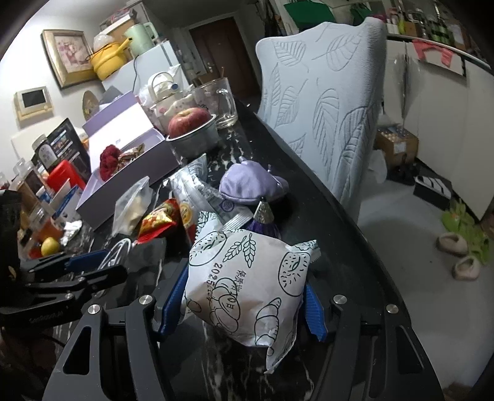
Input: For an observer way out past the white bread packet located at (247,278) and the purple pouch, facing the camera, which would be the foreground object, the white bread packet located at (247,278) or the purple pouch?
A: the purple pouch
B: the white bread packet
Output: A
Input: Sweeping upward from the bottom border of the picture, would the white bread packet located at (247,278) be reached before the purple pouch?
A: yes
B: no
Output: A
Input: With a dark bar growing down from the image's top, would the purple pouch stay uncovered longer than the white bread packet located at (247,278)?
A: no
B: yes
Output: A
